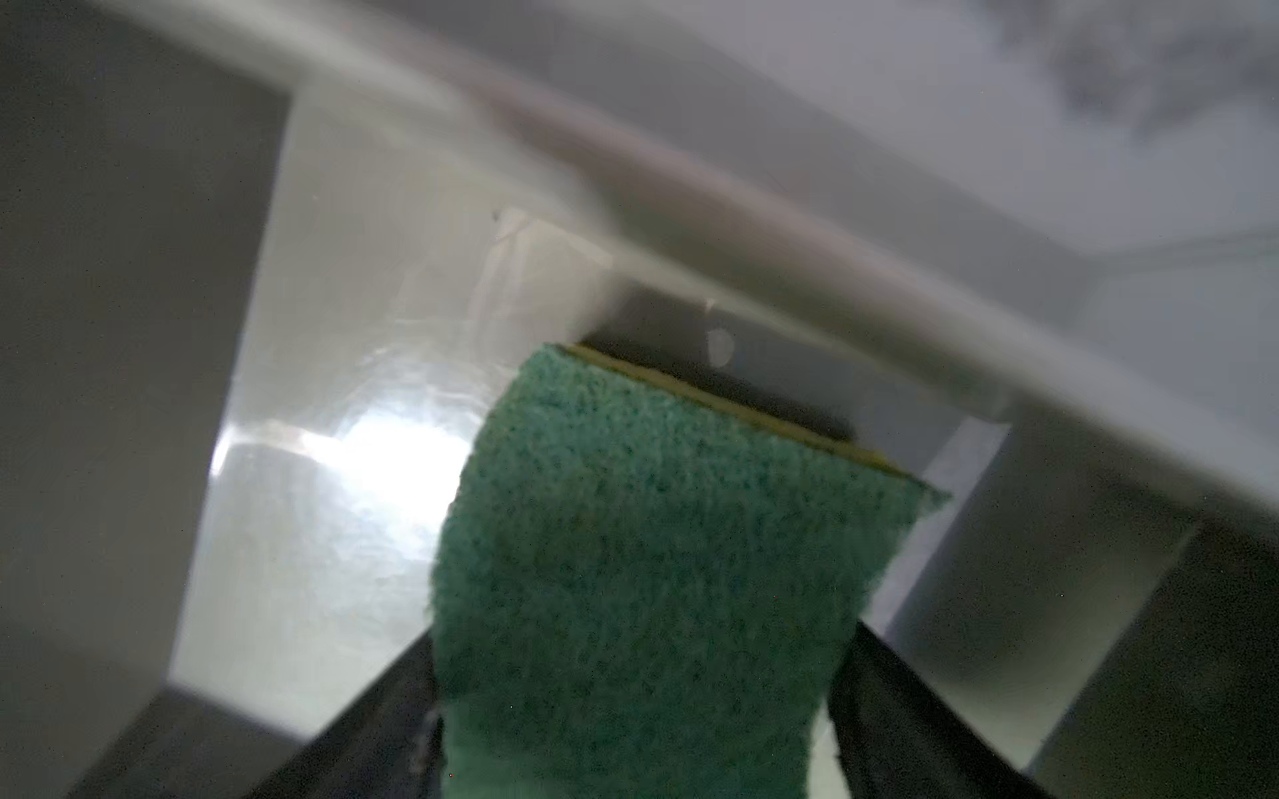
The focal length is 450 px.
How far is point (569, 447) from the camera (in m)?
0.07
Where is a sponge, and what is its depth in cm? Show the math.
Pixel: (659, 517)
Endpoints: (438, 545), (831, 682)
Apparent span = √((831 - 438)² + (682 - 545)²) = 416 px
True span ≈ 6.4 cm
Distance = focal length × true span / apparent span = 450 × 6.4 / 416 = 6.9 cm
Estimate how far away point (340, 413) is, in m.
0.09
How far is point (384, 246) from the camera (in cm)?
8.3
